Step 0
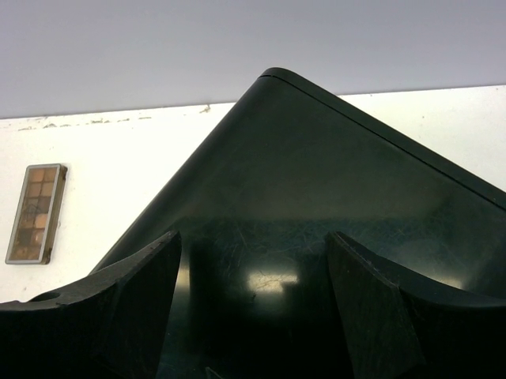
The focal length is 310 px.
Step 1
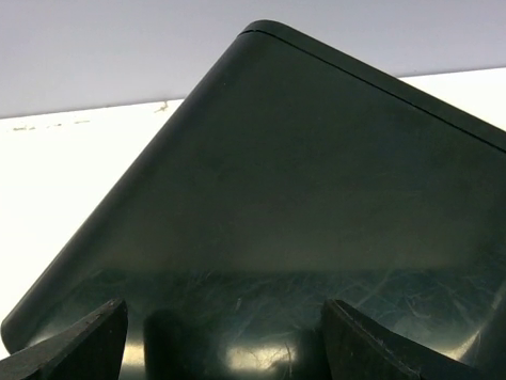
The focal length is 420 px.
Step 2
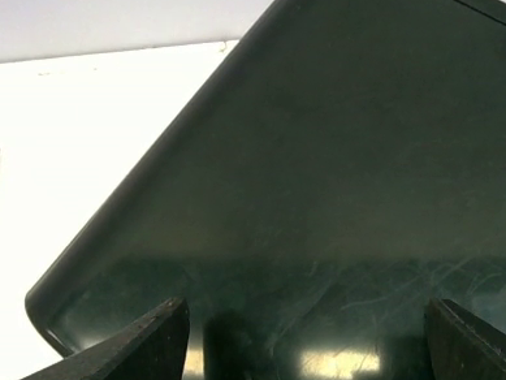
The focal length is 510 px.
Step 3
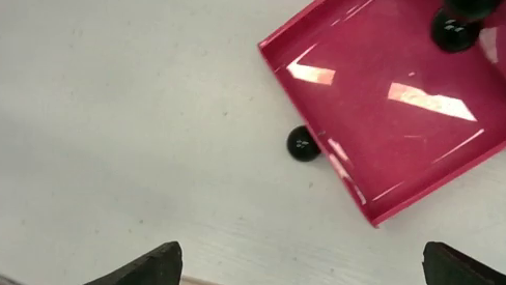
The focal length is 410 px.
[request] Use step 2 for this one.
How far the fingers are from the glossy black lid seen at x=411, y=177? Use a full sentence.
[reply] The distance from the fingertips to the glossy black lid seen at x=411, y=177 is 57 mm.
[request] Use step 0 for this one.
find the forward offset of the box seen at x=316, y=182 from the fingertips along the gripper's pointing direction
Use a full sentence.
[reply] Moving straight along its axis, the tool tip reaches the level of the box seen at x=316, y=182 after 30 mm.
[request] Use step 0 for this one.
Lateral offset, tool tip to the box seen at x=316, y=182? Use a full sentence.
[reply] In the left-right direction, the box seen at x=316, y=182 is displaced from the claw by 34 mm right.
